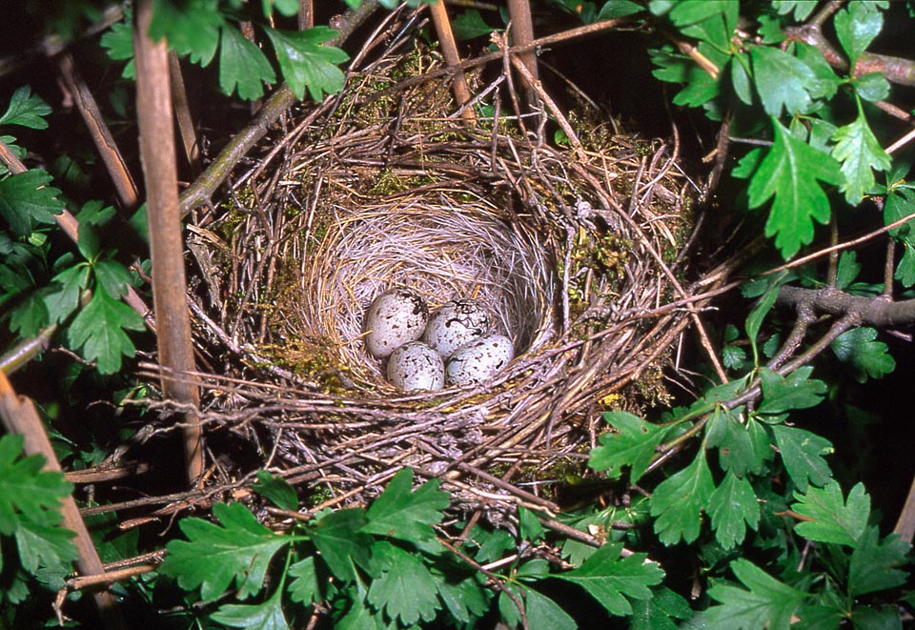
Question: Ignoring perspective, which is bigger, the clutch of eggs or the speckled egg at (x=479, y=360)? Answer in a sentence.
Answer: I'd go with the clutch of eggs.

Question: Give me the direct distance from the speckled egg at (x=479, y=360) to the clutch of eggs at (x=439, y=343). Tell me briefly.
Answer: Looks like 0.031 metres.

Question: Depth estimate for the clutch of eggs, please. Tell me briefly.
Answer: Somewhere near 0.353 metres.

